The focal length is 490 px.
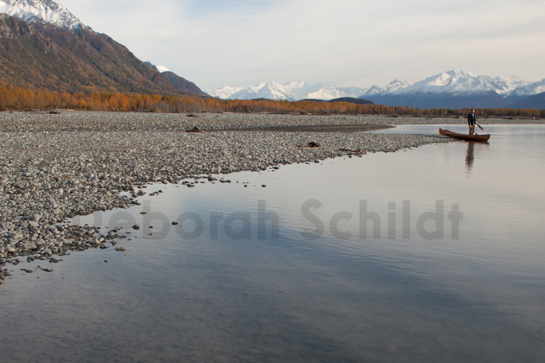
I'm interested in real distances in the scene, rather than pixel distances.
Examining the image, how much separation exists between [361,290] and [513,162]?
3400 cm

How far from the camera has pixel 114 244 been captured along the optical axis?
42.7 ft

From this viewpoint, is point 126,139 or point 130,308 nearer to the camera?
point 130,308

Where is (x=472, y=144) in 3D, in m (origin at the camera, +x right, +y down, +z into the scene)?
(21.59, -3.79, 55.51)

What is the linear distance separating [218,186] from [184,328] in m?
14.8

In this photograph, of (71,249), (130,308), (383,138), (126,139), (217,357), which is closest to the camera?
(217,357)

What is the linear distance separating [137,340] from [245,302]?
250 centimetres

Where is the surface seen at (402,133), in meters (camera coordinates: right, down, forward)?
(17.94, -6.44, 70.76)

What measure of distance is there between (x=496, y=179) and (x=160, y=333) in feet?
87.1

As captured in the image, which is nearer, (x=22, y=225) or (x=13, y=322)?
(x=13, y=322)

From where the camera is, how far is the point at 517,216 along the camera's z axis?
19.3 metres

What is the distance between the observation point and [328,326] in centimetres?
868

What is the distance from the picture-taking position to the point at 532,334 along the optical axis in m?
8.74

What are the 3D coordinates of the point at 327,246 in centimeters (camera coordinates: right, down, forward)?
(153, 191, 1403)

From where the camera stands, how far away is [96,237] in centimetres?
1328

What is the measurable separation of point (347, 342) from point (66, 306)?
5.28 m

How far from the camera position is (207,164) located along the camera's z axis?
29.1 metres

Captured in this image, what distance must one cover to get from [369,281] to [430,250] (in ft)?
11.8

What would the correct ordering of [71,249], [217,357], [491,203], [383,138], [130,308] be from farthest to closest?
[383,138], [491,203], [71,249], [130,308], [217,357]

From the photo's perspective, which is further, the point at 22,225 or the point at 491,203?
the point at 491,203

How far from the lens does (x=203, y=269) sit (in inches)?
456

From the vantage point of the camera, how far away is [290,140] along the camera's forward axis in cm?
5009

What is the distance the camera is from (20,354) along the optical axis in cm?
716
